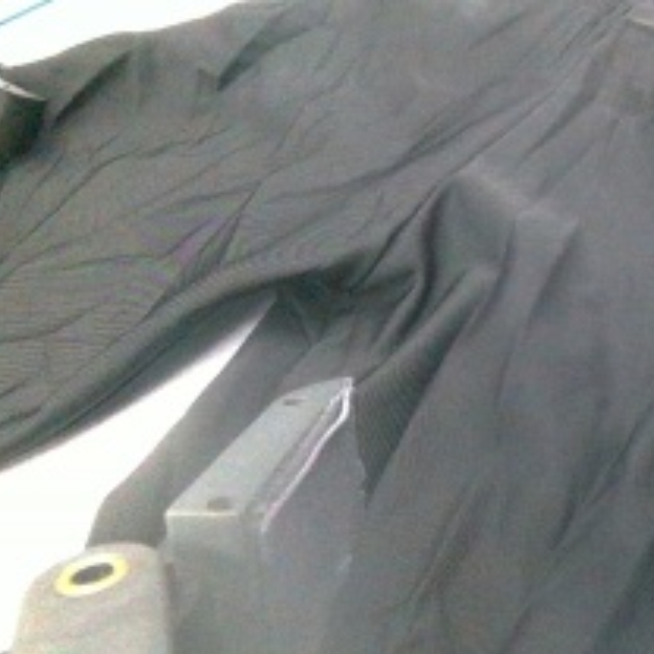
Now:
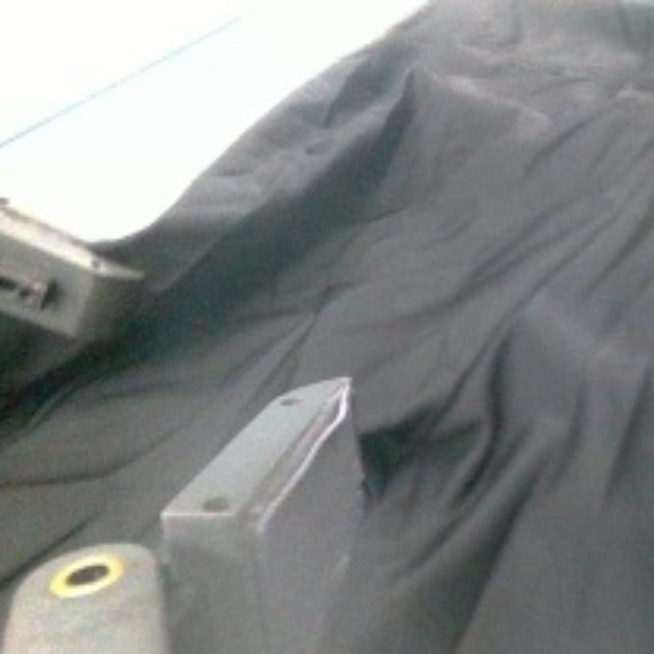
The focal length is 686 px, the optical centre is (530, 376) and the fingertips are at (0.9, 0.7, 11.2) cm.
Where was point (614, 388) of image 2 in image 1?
[545, 242]
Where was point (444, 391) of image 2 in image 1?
[379, 242]
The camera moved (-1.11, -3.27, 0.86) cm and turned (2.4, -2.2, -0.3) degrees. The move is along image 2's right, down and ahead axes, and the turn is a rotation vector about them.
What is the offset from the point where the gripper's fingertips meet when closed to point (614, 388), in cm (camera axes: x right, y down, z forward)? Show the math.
Match in image 1: (545, 242)
Lens distortion: small
Corrected for the turn = (545, 242) rotated by (-2.4, 2.2, 0.3) degrees = (572, 272)
Disparity in y = 272 - 388 = -116 px
Pixels from centre = 272 - 376 = -104 px
Depth = (focal length * move down - pixels from centre * move ahead) / disparity = (686 * (-3.27) - (-104) * 0.86) / (-116) = (-2243.22 - (-89.44)) / (-116) = -2153.78 / (-116) = 18.6 cm
Right of the camera = (x - centre x) * depth / focal length = (614 - 530) * 18.6 / 686 = 2.3 cm
Down from the camera = (y - centre y) * depth / focal length = (388 - 376) * 18.6 / 686 = 0.3 cm
From the fingertips = (right, down, depth) - fingertips = (2.3, 0.3, 18.6) - (0.9, 0.7, 11.2) = (1.4, -0.4, 7.4) cm
If I closed now, would that point be between the fingertips? no
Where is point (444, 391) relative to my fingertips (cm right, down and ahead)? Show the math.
Match in image 1: (379, 242)
Lens distortion: small
Corrected for the turn = (379, 242) rotated by (-2.4, 2.2, 0.3) degrees = (408, 272)
Disparity in y = 272 - 391 = -119 px
Pixels from centre = 272 - 376 = -104 px
Depth = (focal length * move down - pixels from centre * move ahead) / disparity = (686 * (-3.27) - (-104) * 0.86) / (-119) = (-2243.22 - (-89.44)) / (-119) = -2153.78 / (-119) = 18.1 cm
Right of the camera = (x - centre x) * depth / focal length = (444 - 530) * 18.1 / 686 = -2.3 cm
Down from the camera = (y - centre y) * depth / focal length = (391 - 376) * 18.1 / 686 = 0.4 cm
From the fingertips = (right, down, depth) - fingertips = (-2.3, 0.4, 18.1) - (0.9, 0.7, 11.2) = (-3.2, -0.3, 6.9) cm
If I closed now, would that point be between the fingertips? no
